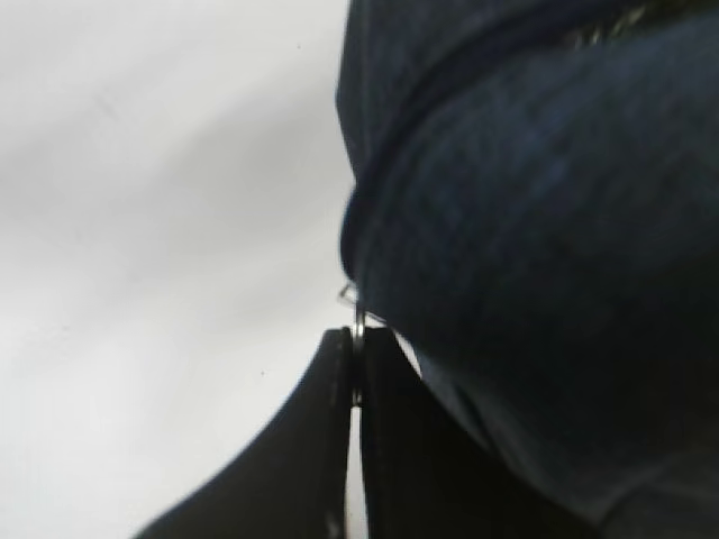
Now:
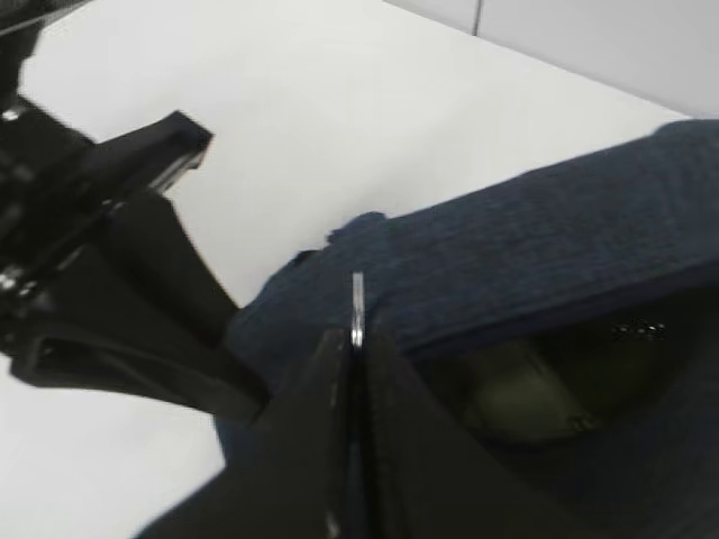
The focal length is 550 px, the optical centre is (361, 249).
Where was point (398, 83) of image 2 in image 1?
out of view
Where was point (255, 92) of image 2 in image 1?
out of view
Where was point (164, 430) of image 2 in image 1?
[248, 257]
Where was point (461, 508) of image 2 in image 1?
on the gripper
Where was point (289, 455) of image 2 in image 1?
on the gripper
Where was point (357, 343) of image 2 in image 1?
on the gripper
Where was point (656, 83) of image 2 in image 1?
out of view
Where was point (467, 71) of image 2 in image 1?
out of view
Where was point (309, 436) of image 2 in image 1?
on the gripper
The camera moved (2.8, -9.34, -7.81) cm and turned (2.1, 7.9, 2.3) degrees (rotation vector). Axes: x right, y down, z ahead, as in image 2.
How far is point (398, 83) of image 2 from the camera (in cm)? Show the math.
Match in image 1: out of view, so can't triangulate
Estimated depth ~ 50.5 cm
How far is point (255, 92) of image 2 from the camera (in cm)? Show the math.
Match in image 1: out of view, so can't triangulate
Estimated depth ~ 51.6 cm
